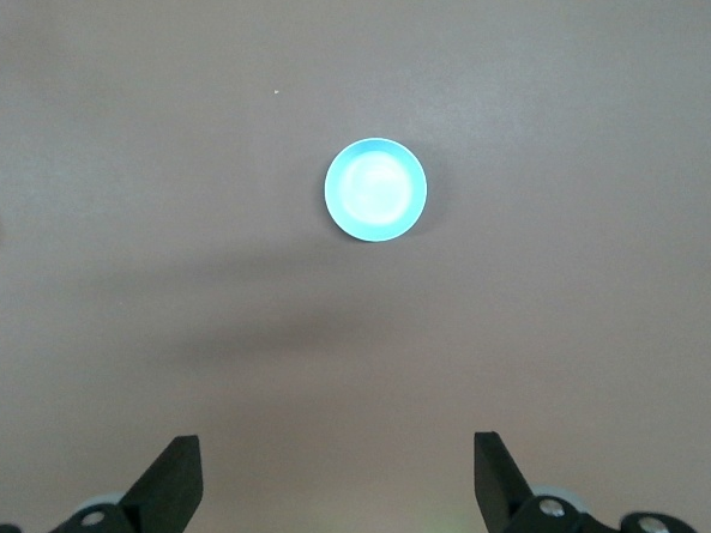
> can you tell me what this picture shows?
a small, bright light-blue round dish sits alone on a plain grey-brown surface, with two black gripper fingers poking in at the bottom.
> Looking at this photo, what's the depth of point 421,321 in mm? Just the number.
618
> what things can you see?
a light-blue round dish, black gripper fingers, a greyish surface
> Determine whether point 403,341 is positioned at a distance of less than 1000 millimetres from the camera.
yes
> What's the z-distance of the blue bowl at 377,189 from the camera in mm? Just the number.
584
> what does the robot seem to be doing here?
it looks like the open gripper is getting ready to reach for a small round light-blue dish.
